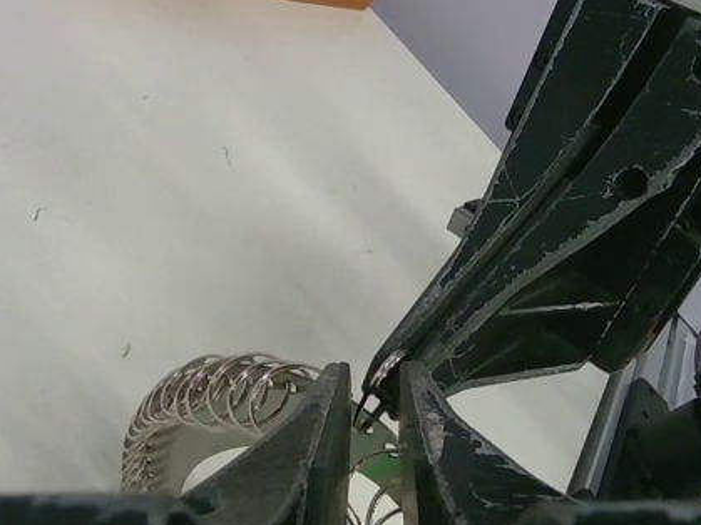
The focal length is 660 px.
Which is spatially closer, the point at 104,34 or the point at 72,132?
the point at 72,132

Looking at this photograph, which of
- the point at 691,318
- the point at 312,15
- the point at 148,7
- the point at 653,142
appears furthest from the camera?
the point at 691,318

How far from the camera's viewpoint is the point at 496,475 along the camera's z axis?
82 mm

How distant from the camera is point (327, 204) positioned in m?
0.447

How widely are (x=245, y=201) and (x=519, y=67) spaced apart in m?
0.433

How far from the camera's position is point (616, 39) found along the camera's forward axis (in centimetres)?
16.2

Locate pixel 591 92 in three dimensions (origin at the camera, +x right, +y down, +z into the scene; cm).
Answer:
(6.1, -4.3, 16.3)

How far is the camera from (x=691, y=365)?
66.3 centimetres

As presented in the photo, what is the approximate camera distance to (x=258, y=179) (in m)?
0.419

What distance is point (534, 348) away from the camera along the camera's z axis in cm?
18.7

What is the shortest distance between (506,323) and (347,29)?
1.758 feet

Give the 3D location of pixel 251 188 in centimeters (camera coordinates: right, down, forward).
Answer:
(-6.1, -4.6, 41.1)

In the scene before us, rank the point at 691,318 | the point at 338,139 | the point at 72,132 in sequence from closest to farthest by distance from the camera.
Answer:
the point at 72,132, the point at 338,139, the point at 691,318

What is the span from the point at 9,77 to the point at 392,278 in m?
0.248

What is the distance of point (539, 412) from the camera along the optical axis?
1.476ft

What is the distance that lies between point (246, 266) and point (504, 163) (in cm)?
22.1

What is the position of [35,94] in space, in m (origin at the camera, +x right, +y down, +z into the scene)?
(-0.164, -0.087, 0.351)

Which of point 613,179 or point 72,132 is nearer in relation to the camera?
point 613,179

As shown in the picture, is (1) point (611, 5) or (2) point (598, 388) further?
(2) point (598, 388)

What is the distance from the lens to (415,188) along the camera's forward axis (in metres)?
0.538

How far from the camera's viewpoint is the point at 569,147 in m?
0.162

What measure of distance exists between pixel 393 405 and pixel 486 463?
2.63 inches

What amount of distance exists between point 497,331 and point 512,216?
0.105ft
